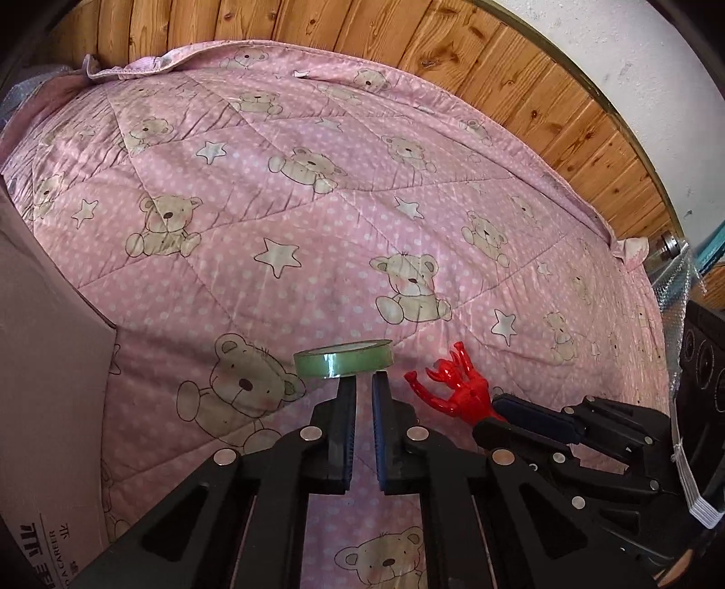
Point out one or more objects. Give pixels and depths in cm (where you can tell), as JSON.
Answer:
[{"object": "cardboard box", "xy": [50, 363]}, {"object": "bed", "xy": [317, 218], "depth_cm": 19.0}, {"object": "green tape roll", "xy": [343, 359], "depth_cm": 10.3}]

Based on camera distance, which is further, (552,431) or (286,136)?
(286,136)

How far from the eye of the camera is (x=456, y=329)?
0.189 m

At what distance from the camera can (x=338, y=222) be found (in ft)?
0.635

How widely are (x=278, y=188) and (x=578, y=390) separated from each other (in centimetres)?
33.5

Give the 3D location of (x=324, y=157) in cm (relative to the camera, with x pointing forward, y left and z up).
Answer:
(22.2, 3.4, 13.4)

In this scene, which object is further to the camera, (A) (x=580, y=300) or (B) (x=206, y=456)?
(A) (x=580, y=300)

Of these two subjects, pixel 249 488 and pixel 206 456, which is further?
pixel 206 456

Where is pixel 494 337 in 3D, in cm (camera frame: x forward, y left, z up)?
(19.9, -10.3, -2.4)

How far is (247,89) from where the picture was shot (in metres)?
0.230

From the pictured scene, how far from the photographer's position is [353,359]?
10.3 cm

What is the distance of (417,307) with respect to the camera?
0.607ft

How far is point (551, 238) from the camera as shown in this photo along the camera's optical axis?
12.50 inches

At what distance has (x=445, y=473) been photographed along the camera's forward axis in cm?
6.1

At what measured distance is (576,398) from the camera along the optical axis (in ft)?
0.678

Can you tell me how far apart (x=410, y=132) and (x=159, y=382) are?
35.7 cm

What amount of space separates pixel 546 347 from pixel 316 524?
235mm

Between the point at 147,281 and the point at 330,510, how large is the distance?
167 millimetres
